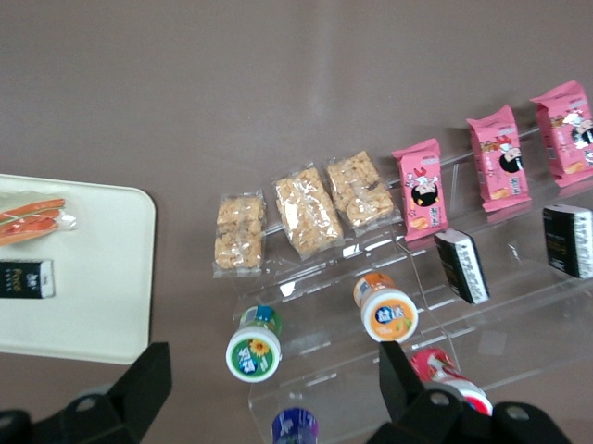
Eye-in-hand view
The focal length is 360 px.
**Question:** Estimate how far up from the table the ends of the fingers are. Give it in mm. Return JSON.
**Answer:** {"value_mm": 362}

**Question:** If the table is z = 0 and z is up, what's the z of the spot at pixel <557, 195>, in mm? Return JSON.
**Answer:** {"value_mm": 43}

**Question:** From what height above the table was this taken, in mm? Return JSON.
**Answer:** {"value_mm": 510}

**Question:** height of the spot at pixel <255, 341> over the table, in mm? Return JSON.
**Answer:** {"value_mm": 168}

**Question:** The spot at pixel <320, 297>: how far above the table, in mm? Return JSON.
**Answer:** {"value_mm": 0}

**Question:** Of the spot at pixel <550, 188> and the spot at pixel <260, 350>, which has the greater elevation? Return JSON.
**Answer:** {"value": "spot at pixel <260, 350>"}

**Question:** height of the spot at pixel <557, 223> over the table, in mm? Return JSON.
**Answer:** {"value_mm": 116}

